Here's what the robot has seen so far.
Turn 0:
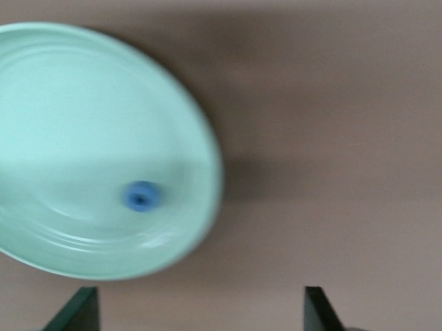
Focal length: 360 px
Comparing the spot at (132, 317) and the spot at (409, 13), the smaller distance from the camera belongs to the spot at (409, 13).
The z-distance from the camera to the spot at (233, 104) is 9.4 inches.
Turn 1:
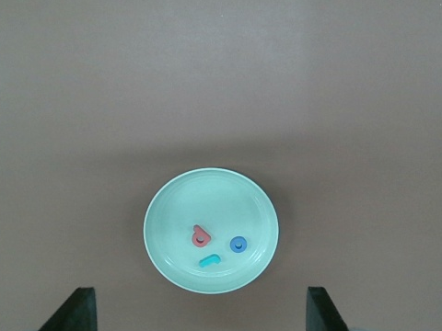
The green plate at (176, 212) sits 21.3 inches from the camera.
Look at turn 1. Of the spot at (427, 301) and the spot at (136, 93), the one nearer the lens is the spot at (136, 93).
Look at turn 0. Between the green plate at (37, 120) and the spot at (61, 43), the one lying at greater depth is the green plate at (37, 120).
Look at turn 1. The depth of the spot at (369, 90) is 20.0 inches.
